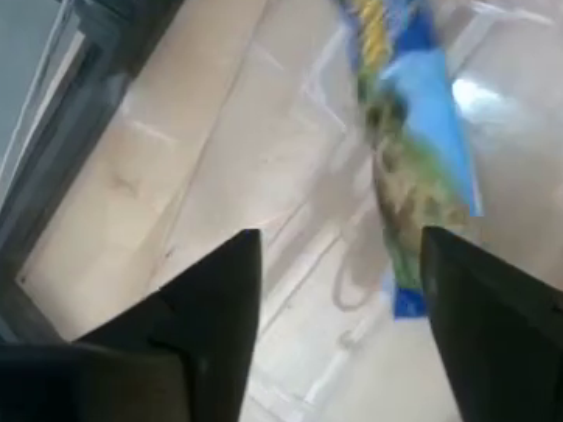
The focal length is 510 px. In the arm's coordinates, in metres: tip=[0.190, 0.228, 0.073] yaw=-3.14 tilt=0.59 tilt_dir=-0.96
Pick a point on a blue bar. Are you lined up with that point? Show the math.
Blue bar: pixel (397, 147)
Where the gripper would land: (401, 245)
Gap right in the picture ≈ 0.001 m
Gap up in the picture ≈ 0.033 m
Picture right, in the arm's axes = (cos(yaw), sin(yaw)) = (cos(-3.14), sin(-3.14)) = (-1.000, -0.002)
Picture up, in the arm's axes = (-sin(yaw), cos(yaw)) = (0.002, -1.000)
Move = gap right × picture right + gap up × picture up = 0.001 × (-1.000, -0.002) + 0.033 × (0.002, -1.000) = (-0.001, -0.033) m
Target = tip + move = (0.190, 0.228) + (-0.001, -0.033) = (0.189, 0.195) m
Length of the move = √((-0.001)² + (-0.033)²) = 0.033 m
Lined up (within 0.02 m)? 0.033 ≥ 0.02, so no
